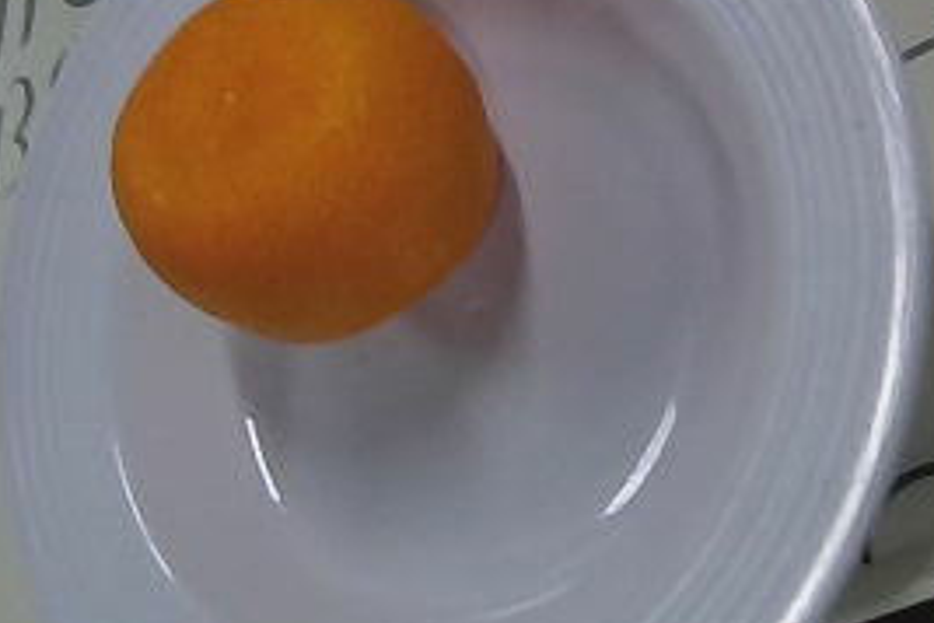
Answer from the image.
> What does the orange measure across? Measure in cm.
Around 6.7 centimeters
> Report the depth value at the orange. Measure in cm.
Around 28.5 centimeters
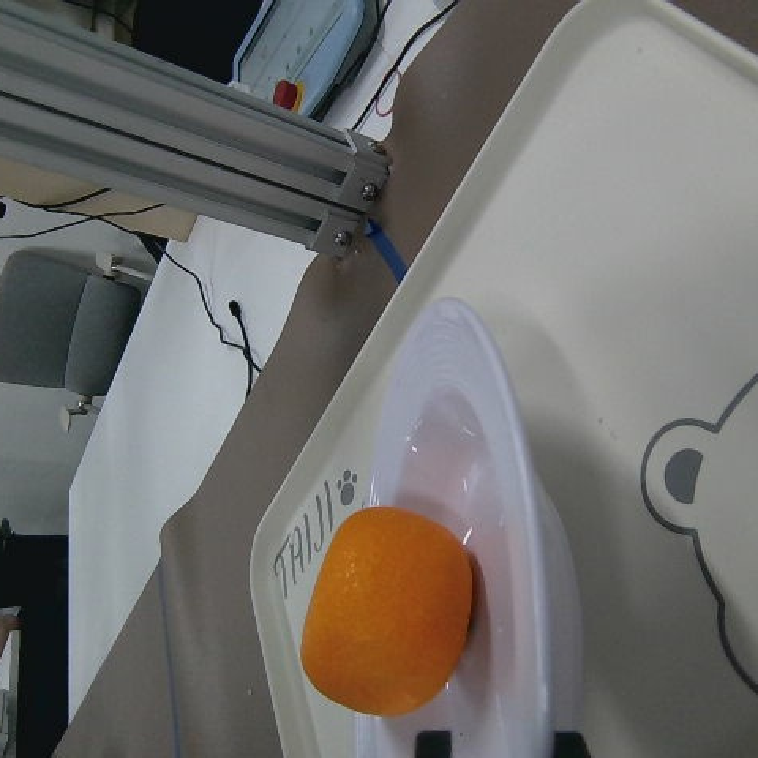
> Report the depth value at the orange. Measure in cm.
Around 20.2 centimeters
